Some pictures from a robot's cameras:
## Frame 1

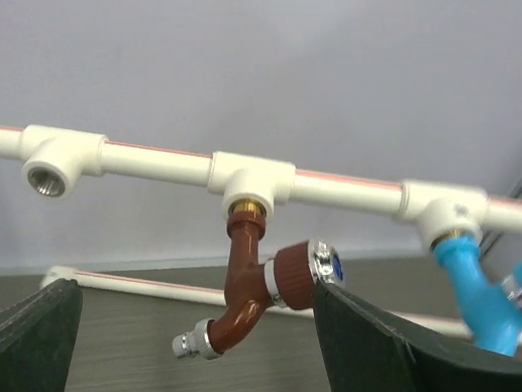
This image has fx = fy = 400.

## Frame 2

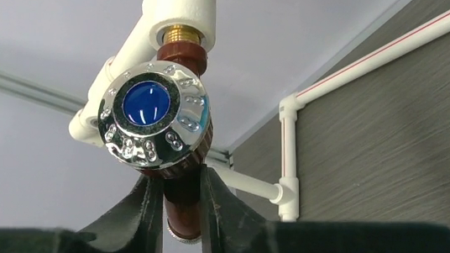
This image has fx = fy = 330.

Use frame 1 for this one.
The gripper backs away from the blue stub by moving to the left.
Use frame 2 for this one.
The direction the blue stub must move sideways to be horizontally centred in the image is right.
